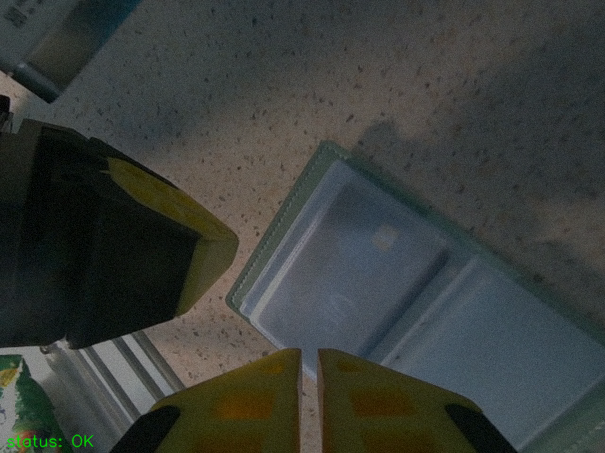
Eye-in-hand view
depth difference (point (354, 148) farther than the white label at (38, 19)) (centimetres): 8.7
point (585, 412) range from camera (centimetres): 13.8
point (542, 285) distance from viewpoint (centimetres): 14.6
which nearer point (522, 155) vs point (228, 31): point (522, 155)
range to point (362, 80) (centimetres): 16.7
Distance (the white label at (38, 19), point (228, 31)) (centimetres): 12.4
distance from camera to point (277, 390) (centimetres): 6.9
